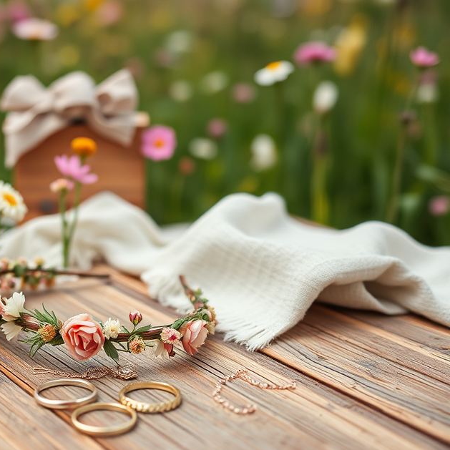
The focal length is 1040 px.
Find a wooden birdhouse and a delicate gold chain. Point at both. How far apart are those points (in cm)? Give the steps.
Wooden birdhouse: pixel (71, 121), depth ≈ 132.0 cm
Delicate gold chain: pixel (91, 372), depth ≈ 92.3 cm
Offset in the image plane ≈ 28.2 cm
Depth offset = 132.0 − 92.3 = 39.7 cm
Total distance = √(offset in the image plane² + depth offset²) = √(28.2² + 39.7²) = 48.7 cm
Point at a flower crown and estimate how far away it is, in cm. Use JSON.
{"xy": [79, 326], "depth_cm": 89.6}
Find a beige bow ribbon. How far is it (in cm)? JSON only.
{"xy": [66, 110], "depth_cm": 130.4}
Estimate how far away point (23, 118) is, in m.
1.305
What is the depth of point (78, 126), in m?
1.321
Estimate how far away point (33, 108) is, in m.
1.315
